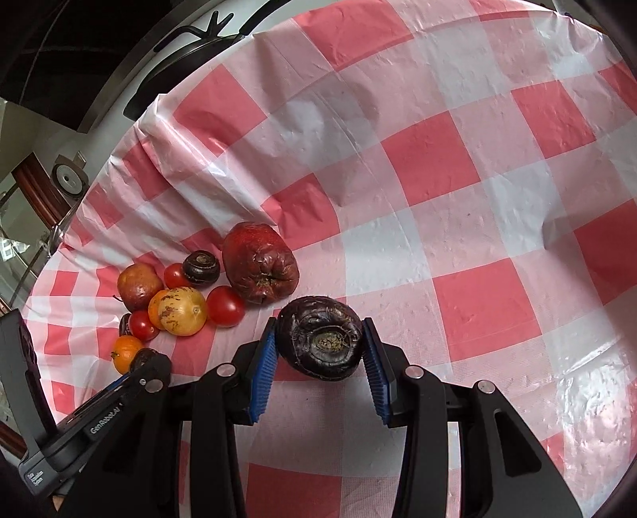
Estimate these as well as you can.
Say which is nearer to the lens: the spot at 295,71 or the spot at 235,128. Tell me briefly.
It's the spot at 295,71.
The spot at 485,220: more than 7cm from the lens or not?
Yes
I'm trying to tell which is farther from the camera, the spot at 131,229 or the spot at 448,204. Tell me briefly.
The spot at 131,229, I'd say.
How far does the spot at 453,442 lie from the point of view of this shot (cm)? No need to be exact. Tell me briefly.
8cm.
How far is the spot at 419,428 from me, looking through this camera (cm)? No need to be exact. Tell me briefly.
The depth is 5cm.
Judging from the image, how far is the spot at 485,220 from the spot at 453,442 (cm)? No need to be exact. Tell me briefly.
It comes to 13cm.
